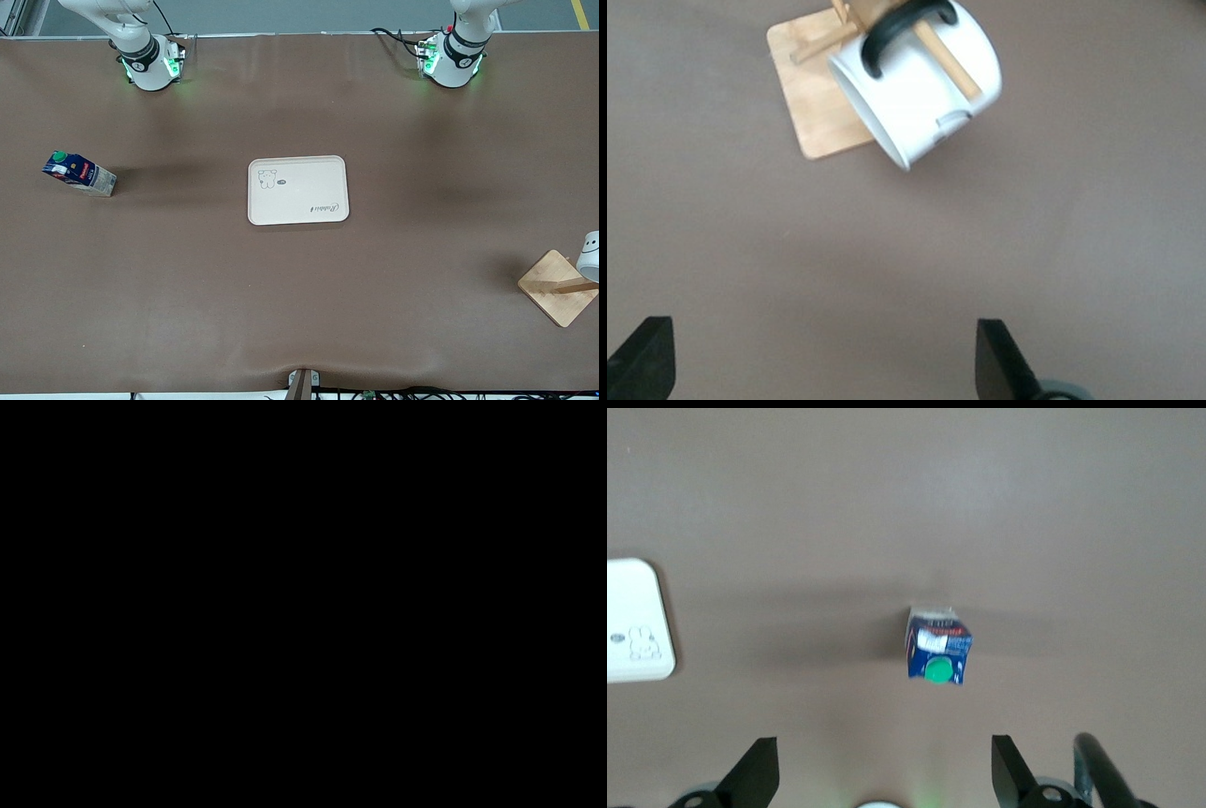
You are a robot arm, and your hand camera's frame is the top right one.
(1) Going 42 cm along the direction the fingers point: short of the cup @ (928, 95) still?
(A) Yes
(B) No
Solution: (B) No
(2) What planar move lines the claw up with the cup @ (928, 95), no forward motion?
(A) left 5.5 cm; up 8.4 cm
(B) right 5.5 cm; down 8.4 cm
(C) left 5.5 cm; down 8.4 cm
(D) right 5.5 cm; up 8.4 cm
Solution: (D) right 5.5 cm; up 8.4 cm
